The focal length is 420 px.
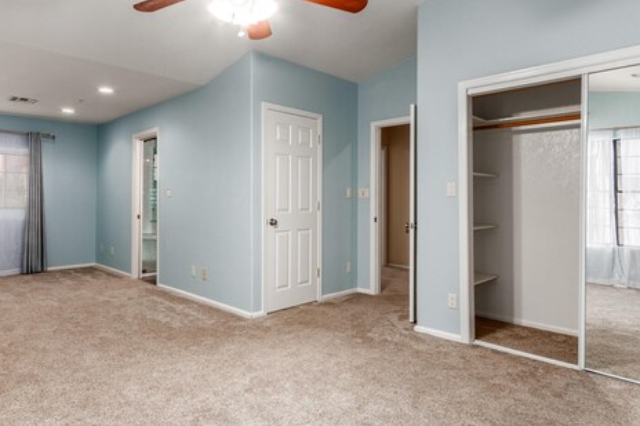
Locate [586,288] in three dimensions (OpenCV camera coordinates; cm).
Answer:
(176, 50, 303)

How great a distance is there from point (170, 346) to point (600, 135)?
340 centimetres

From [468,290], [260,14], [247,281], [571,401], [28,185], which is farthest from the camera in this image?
[28,185]

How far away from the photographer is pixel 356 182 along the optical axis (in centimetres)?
528

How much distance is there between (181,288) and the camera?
5.02m

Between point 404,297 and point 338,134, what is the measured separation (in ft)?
6.71

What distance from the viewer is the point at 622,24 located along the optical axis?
2792mm

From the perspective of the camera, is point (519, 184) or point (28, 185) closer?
point (519, 184)

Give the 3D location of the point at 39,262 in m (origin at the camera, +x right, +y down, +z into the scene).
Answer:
(-4.34, 0.77, 6.20)

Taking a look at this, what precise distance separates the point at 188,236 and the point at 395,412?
332cm

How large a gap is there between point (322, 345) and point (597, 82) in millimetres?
2653

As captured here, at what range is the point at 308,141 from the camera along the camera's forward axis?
4657 millimetres

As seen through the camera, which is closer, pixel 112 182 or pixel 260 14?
pixel 260 14

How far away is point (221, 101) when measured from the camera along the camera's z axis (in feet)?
14.6

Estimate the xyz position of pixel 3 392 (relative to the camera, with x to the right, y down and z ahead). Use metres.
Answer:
(-1.89, 1.07, 2.42)

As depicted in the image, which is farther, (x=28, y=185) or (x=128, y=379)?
(x=28, y=185)

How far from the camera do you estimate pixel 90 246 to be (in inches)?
273

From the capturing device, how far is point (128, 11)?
3169 mm

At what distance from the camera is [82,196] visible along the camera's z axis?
682 centimetres

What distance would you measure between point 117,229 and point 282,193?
348 centimetres

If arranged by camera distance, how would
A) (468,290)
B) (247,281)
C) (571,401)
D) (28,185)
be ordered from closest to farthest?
(571,401)
(468,290)
(247,281)
(28,185)

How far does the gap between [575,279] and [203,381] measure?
305 cm

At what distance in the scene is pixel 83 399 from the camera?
93.8 inches
